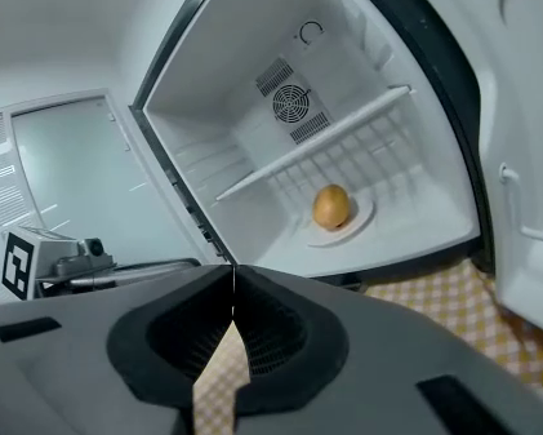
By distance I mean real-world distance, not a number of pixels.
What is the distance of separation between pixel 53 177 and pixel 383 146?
1911 mm

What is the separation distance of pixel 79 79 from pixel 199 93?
2016 millimetres

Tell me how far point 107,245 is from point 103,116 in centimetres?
117.8

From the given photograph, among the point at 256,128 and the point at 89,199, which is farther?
the point at 89,199

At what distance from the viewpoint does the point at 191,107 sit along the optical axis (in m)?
0.368

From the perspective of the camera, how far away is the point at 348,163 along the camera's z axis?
410 millimetres

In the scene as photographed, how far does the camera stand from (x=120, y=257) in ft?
4.073

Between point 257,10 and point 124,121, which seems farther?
point 124,121

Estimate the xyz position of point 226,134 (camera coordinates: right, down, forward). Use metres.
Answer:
(-0.112, -0.209, 0.456)

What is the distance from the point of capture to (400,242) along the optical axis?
0.260 m

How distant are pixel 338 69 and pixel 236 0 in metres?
0.227

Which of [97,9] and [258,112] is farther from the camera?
[97,9]

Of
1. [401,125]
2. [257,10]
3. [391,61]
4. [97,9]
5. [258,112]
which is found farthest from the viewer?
[97,9]

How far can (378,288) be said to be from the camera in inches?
10.99

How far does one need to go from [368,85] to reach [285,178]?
0.283 metres

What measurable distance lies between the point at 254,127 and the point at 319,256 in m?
0.328

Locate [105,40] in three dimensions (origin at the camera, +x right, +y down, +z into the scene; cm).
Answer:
(-184.0, -193.3, 111.3)

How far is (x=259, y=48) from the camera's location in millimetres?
308

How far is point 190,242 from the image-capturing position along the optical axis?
1669mm

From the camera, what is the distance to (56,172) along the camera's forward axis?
0.913 metres

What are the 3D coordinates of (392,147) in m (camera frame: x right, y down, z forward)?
(0.246, -0.126, 0.354)

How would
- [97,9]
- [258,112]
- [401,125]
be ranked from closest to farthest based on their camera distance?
1. [401,125]
2. [258,112]
3. [97,9]

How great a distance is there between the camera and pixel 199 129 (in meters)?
0.390
